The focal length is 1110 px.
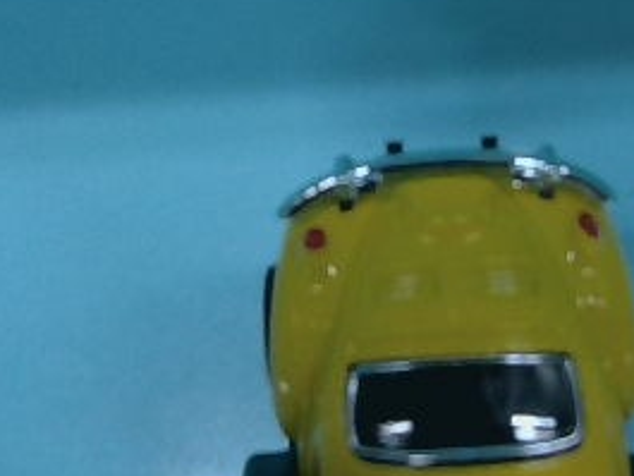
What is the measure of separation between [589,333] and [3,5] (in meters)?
0.119

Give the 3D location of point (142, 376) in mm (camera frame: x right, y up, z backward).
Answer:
(-33, -26, -218)

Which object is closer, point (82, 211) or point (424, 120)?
point (424, 120)

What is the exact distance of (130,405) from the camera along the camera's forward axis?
0.725 ft

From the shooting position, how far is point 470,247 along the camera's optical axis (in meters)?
0.132

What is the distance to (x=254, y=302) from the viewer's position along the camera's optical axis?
0.674 ft

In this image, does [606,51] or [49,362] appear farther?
[49,362]

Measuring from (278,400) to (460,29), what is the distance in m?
0.069

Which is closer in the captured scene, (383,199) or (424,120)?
(383,199)

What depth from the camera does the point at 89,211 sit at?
207mm

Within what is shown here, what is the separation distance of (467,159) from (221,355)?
0.084 meters

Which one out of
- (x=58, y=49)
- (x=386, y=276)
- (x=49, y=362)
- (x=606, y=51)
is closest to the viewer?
(x=386, y=276)

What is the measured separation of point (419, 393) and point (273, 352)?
0.024 meters

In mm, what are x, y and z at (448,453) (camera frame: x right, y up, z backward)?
(14, -23, -121)

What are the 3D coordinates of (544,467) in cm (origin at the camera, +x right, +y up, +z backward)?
(2.4, -2.4, -12.1)

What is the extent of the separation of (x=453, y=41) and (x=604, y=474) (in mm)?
79

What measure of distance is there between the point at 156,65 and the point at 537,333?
0.311 feet

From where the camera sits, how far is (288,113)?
7.44 inches

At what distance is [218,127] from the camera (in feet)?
0.635

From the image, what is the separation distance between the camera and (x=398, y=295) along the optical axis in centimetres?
12.9

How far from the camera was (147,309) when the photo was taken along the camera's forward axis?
8.33 inches

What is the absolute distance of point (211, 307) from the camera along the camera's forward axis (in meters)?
0.208

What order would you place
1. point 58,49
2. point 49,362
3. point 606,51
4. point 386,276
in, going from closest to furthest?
point 386,276
point 606,51
point 58,49
point 49,362
